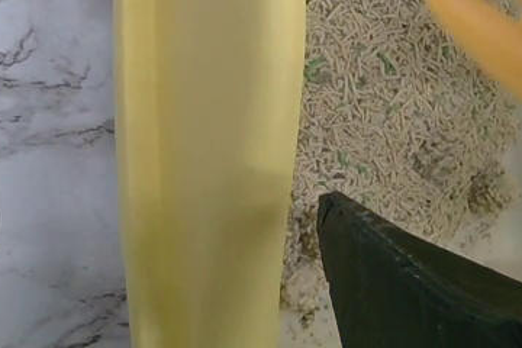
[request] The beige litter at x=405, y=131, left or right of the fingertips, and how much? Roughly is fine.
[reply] 13 cm right.
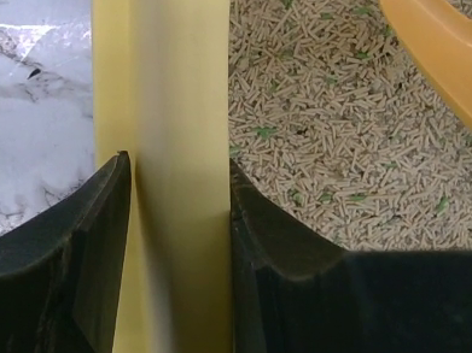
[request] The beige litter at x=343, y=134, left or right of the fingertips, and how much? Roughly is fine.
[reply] 8 cm right.
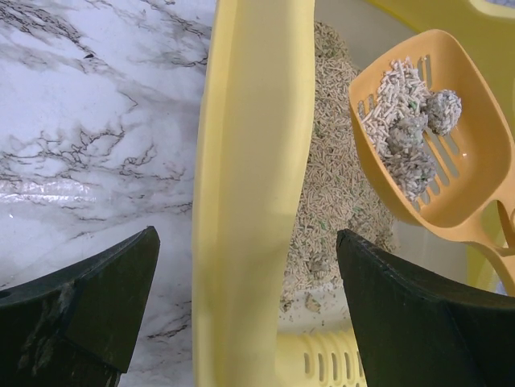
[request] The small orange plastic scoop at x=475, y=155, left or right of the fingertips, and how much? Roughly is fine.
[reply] 15 cm right.
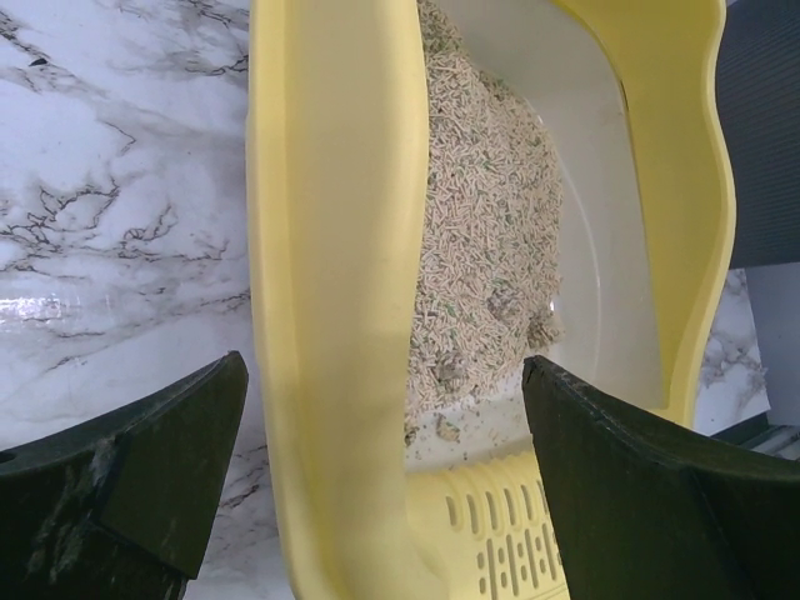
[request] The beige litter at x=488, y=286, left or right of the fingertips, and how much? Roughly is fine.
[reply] 7 cm right.
